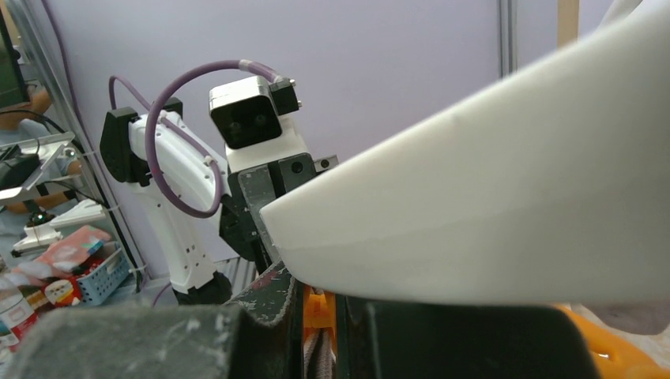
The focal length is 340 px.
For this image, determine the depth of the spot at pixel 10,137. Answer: It's roughly 693mm from the lens.
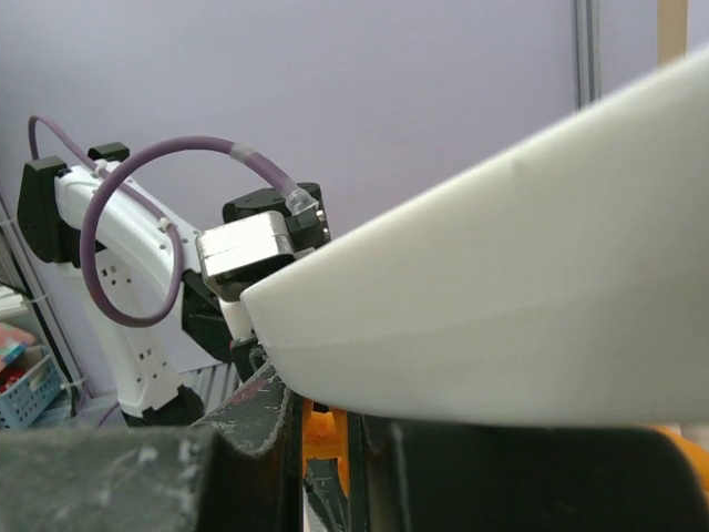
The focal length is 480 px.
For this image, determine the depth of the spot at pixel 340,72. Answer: It's roughly 795mm from the lens.
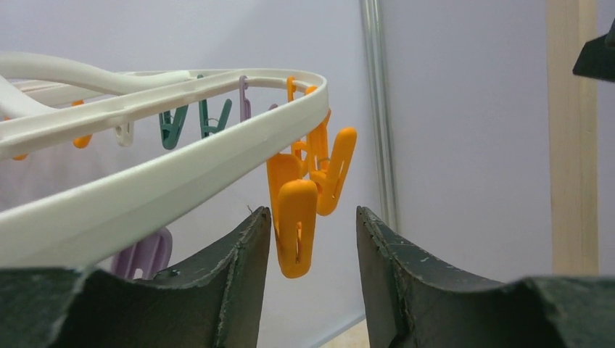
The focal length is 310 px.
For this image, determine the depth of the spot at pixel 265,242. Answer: It's roughly 125mm from the lens.
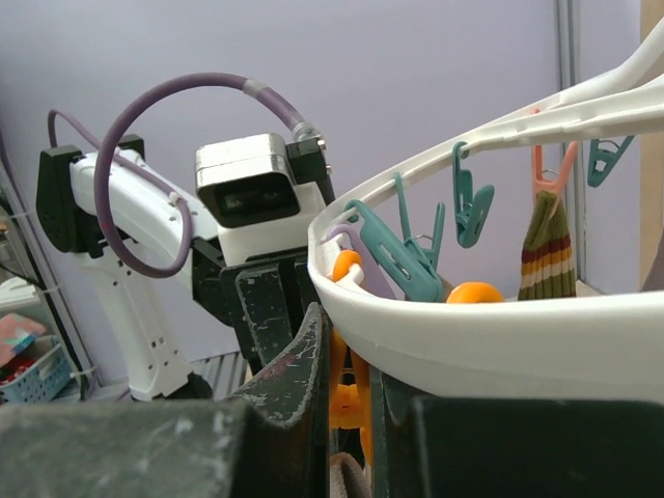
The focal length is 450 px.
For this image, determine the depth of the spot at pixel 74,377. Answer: It's roughly 883mm from the lens.
